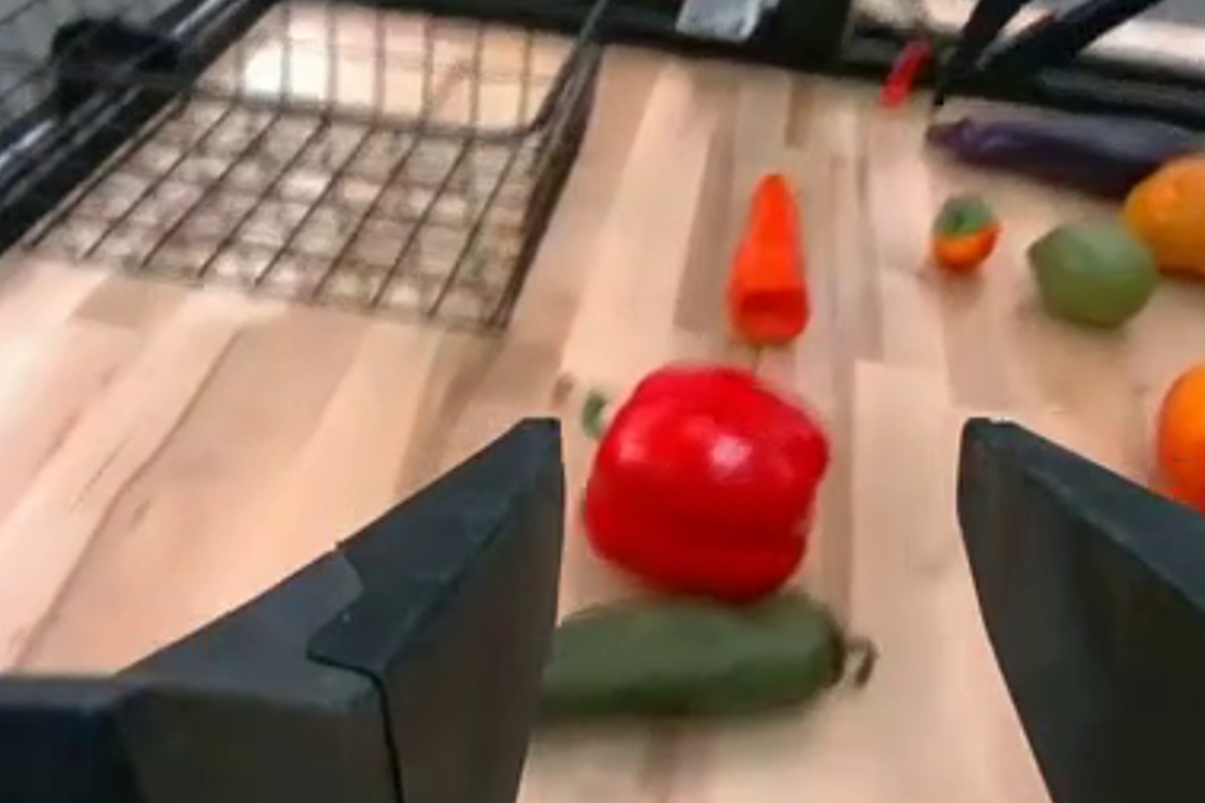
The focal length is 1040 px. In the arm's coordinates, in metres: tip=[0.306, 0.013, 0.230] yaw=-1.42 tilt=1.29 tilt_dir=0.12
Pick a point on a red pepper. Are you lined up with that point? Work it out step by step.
Red pepper: at (709, 463)
Spot straight below the gripper: below the image
Gap right in the image: about 0.019 m
Gap up in the image: about 0.161 m
Image right, in the arm's axes = (cos(yaw), sin(yaw)) = (cos(-1.42), sin(-1.42)) = (0.150, -0.989)
Image up, in the arm's axes = (-sin(yaw), cos(yaw)) = (0.989, 0.150)
Move = gap right * image right + gap up * image up = 0.019 * (0.150, -0.989) + 0.161 * (0.989, 0.150) = (0.162, 0.005) m
Target = tip + move = (0.306, 0.013) + (0.162, 0.005) = (0.468, 0.018) m
Distance to move = sqrt(0.162^2 + 0.005^2) = 0.162 m
Lined up (within 0.02 m)? 0.162 >= 0.02, so no
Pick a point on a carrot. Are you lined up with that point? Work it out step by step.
Carrot: at (766, 285)
Spot straight below the gripper: below the image
Gap right in the image: about 0.053 m
Gap up in the image: about 0.300 m
Image right, in the arm's axes = (cos(yaw), sin(yaw)) = (cos(-1.42), sin(-1.42)) = (0.150, -0.989)
Image up, in the arm's axes = (-sin(yaw), cos(yaw)) = (0.989, 0.150)
Move = gap right * image right + gap up * image up = 0.053 * (0.150, -0.989) + 0.300 * (0.989, 0.150) = (0.305, -0.007) m
Target = tip + move = (0.306, 0.013) + (0.305, -0.007) = (0.611, 0.006) m
Distance to move = sqrt(0.305^2 + (-0.007)^2) = 0.305 m
Lined up (within 0.02 m)? 0.305 >= 0.02, so no
